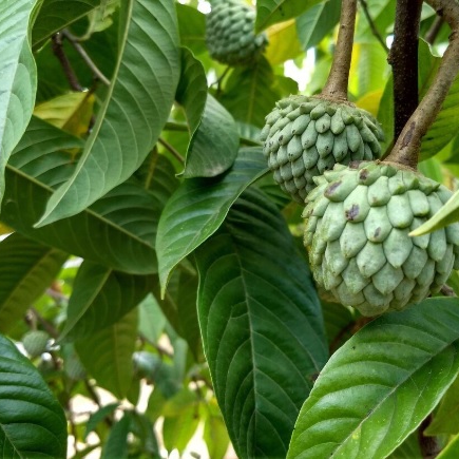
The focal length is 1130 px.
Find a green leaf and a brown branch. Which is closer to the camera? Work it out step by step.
Green leaf: at (206, 207), depth ≈ 68.6 cm
Brown branch: at (65, 62), depth ≈ 87.8 cm
Comparison: 68.6 < 87.8
Answer: green leaf
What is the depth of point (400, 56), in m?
0.645
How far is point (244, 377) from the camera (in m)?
0.659
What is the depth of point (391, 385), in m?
0.593
